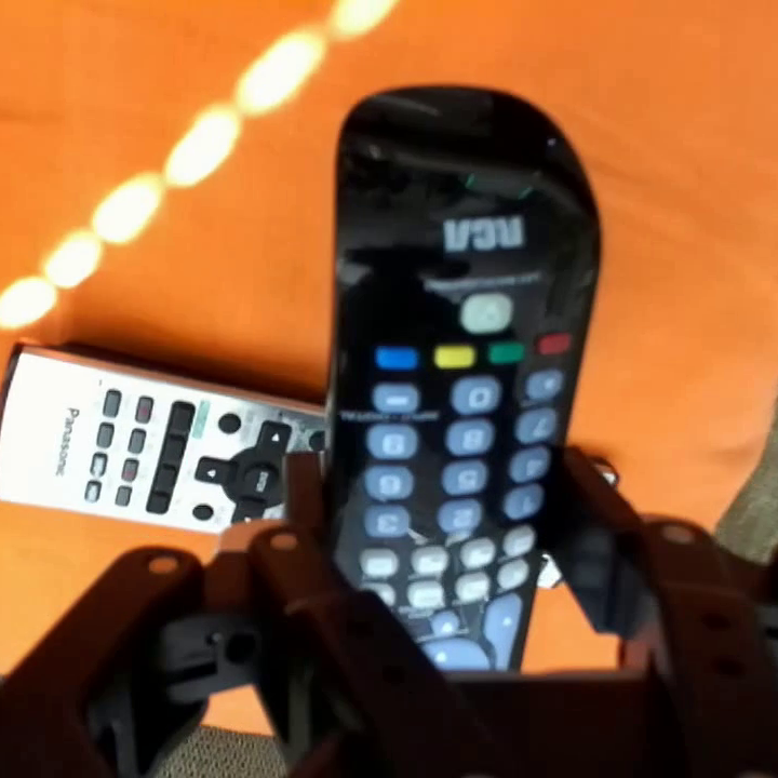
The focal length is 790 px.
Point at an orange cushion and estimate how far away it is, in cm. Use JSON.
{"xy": [750, 111], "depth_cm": 20.9}
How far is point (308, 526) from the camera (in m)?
0.131
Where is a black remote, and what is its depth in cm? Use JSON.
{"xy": [467, 223], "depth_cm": 12.9}
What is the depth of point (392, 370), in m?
0.138
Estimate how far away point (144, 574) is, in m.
0.114
